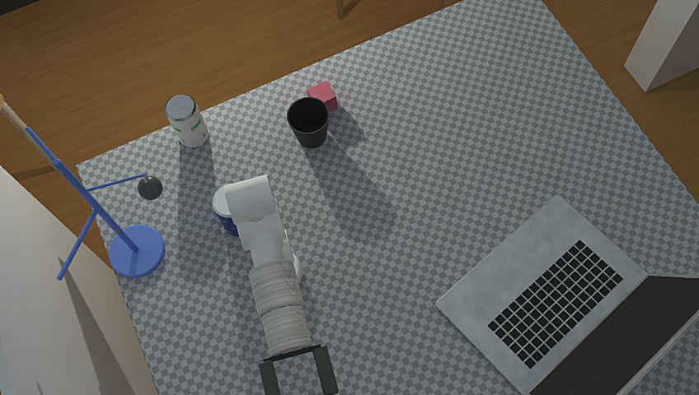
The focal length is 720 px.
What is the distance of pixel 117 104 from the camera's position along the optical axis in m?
2.673

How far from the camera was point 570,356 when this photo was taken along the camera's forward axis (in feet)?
4.352

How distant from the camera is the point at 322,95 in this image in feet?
5.145

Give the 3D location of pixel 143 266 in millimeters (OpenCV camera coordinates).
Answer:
(-418, 140, 1459)

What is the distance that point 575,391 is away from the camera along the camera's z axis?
3.993 ft

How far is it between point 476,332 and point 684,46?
60.40 inches

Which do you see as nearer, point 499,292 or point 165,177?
point 499,292

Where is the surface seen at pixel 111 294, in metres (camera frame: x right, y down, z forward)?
(-0.646, 0.263, 1.949)

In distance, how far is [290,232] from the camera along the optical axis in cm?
149.0

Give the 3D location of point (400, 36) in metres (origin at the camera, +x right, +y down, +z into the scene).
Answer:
(0.119, -0.378, 1.684)

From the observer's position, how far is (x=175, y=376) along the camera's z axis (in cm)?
137.6

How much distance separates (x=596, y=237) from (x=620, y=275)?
88 millimetres

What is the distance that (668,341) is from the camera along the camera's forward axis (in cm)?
116.5

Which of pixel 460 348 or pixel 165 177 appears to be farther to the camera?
pixel 165 177

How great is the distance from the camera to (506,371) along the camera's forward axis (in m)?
1.340

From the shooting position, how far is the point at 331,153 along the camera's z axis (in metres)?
1.563

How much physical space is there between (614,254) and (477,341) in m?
0.330

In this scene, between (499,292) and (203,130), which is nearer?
(499,292)

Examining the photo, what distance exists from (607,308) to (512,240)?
0.221 meters

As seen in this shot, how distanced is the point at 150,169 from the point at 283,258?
0.591 meters

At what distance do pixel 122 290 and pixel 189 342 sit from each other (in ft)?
0.600
